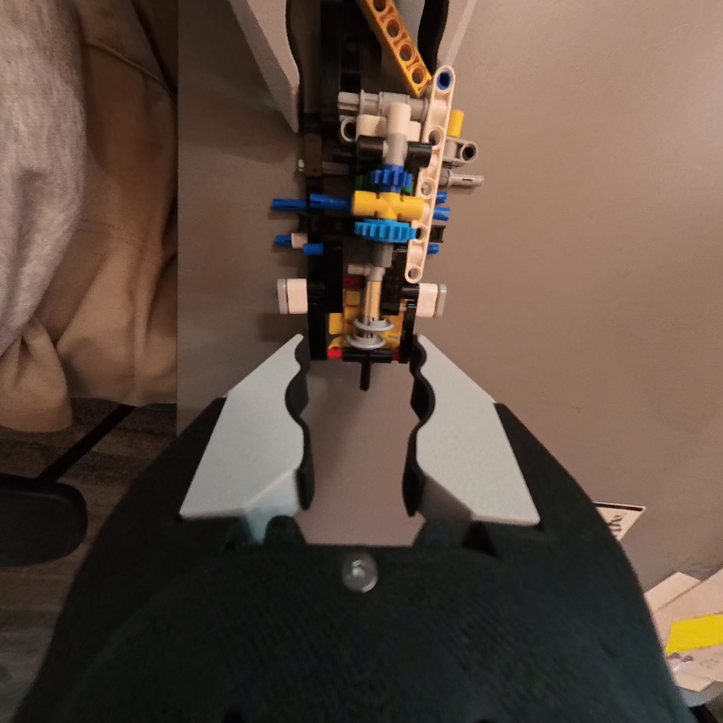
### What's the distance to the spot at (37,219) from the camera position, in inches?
Around 5.3 inches.

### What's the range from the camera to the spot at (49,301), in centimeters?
The depth is 17.7 centimeters.

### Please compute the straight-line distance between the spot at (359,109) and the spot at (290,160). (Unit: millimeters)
approx 49 millimeters

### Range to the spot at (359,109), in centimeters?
Somewhere near 10.6 centimeters.

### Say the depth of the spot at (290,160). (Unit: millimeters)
Maybe 143 millimeters.

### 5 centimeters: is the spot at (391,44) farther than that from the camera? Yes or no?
Yes

